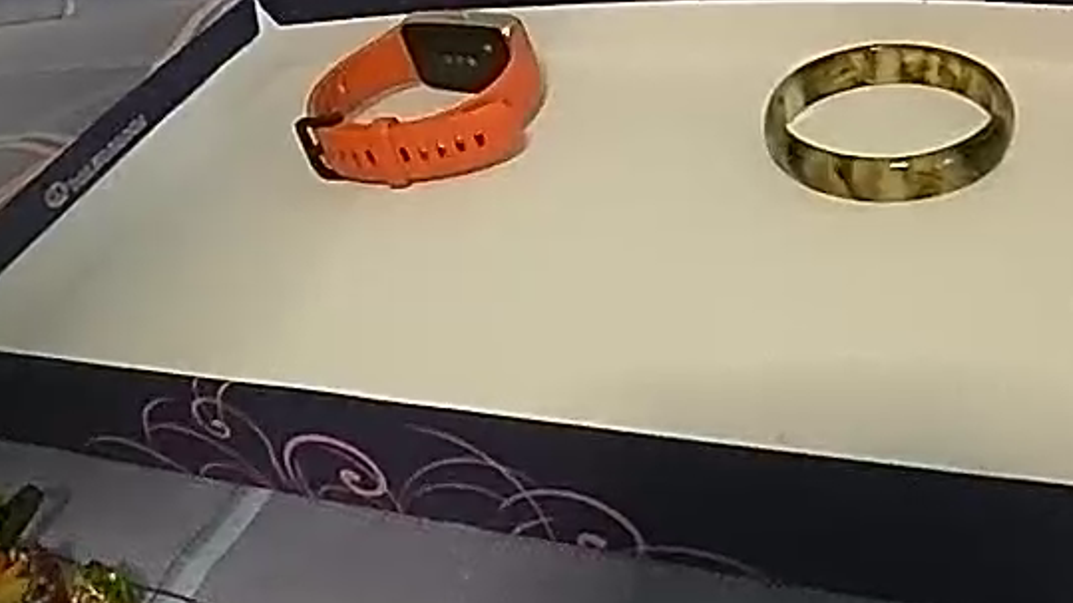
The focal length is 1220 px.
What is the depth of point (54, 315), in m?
0.326
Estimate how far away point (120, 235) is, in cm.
34.6
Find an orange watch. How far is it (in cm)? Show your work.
Location: (462, 56)
Endpoints: (295, 127), (540, 73)
Apparent size = √((540 − 295)² + (127 − 73)²) = 251 px
True size ≈ 6.8 cm
Distance = focal length × true size / apparent size = 1220 × 6.8 / 251 = 33.1 cm
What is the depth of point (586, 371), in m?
0.245
